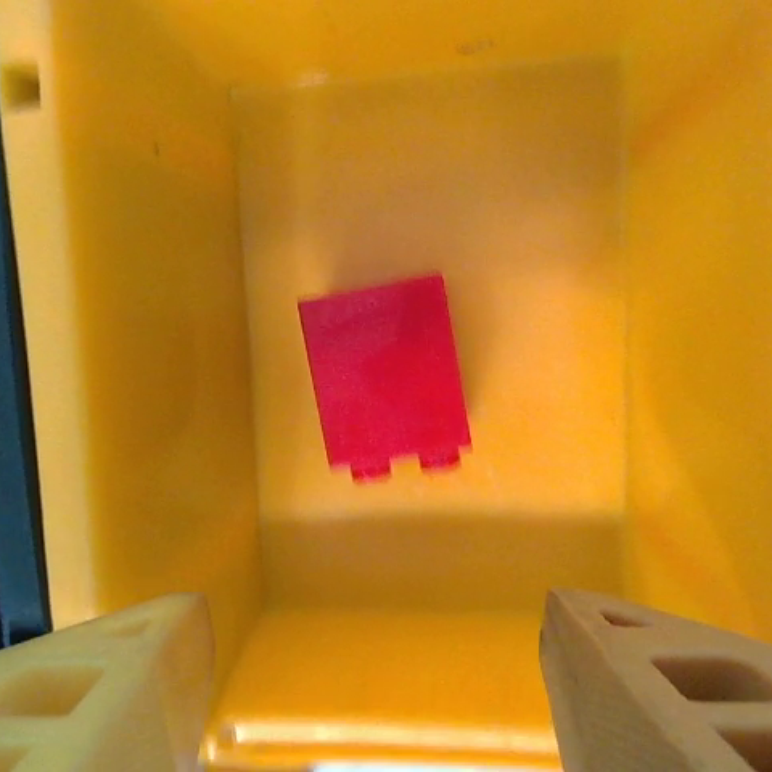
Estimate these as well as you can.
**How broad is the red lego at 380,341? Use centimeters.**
3.1 cm

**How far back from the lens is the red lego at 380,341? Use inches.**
5.3 in

